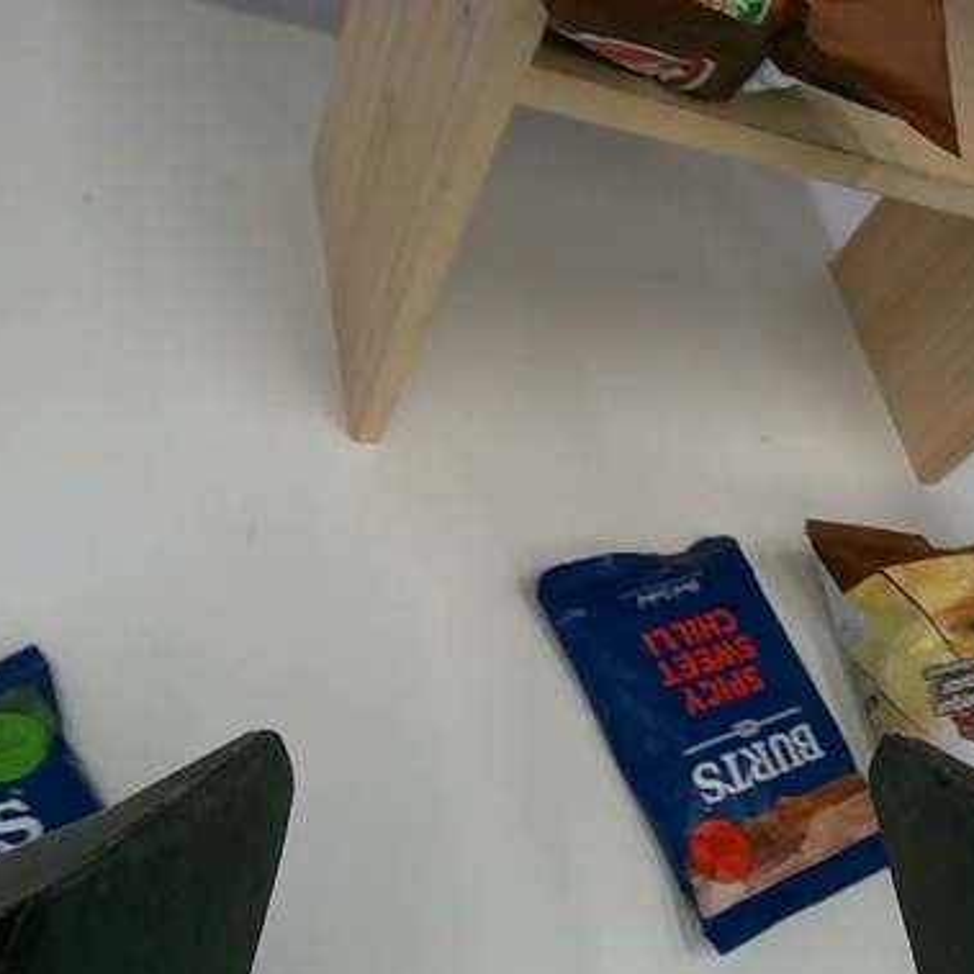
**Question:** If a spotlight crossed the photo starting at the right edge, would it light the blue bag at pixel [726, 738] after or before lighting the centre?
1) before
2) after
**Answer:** 1

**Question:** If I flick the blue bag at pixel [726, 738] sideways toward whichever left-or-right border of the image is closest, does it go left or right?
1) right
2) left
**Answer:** 1

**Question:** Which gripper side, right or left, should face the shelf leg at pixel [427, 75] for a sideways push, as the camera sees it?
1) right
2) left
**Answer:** 2

